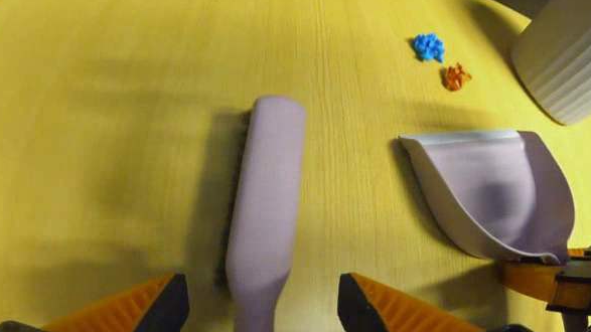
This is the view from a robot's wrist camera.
Checking: how far is the spot at pixel column 267, row 123 from my camera right now?
Answer:
18.6 cm.
Tell me if the orange scrap near column 456, row 75 is nearer to the camera than 20 cm.
Answer:
No.
From where the camera stands, is the spot at pixel column 263, row 70 or the blue scrap near column 428, row 45 closer?
Answer:
The spot at pixel column 263, row 70.
In this picture, how far from the camera is the yellow wood-grain counter near column 69, row 110?
Answer:
20.9 cm.
When you look at this photo, can you tell me which of the two, the spot at pixel column 6, row 204 or the dustpan near column 497, row 191, is positioned farther away from the camera that took it?
Answer:
The dustpan near column 497, row 191.
Find the distance between the spot at pixel column 507, row 167 and the camera.
Answer:
30.2 cm.
Next, the distance between the yellow wood-grain counter near column 69, row 110 and the dustpan near column 497, row 191.
Answer:
40.6 cm.
